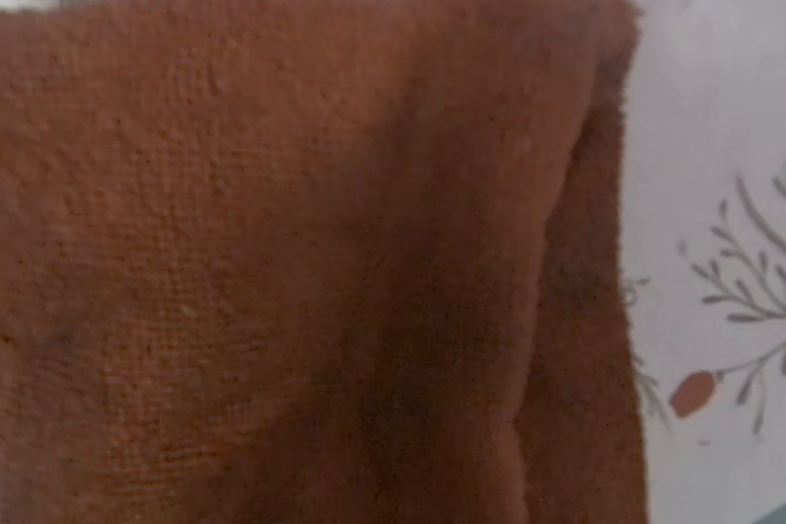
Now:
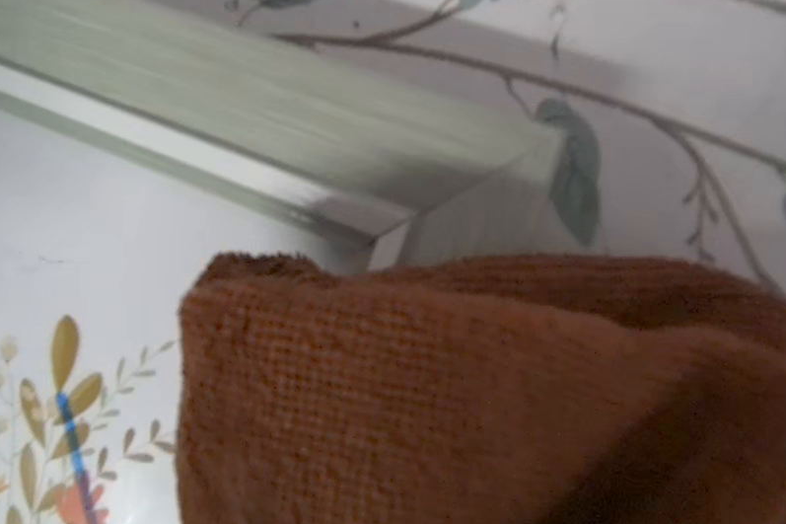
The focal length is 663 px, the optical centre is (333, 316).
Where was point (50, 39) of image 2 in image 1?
out of view
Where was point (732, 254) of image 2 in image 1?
out of view
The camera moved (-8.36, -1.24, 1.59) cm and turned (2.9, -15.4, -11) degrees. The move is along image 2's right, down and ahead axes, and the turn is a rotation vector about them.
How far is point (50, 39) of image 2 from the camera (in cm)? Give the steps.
In image 1: out of view, so can't triangulate
Depth ≈ 12.7 cm
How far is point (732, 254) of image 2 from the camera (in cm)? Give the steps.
In image 1: out of view, so can't triangulate
Depth ≈ 10.5 cm
